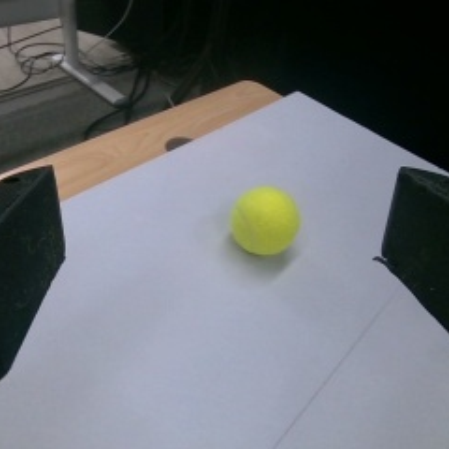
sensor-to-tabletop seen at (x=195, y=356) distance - 32.4 cm
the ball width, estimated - 6.5 cm
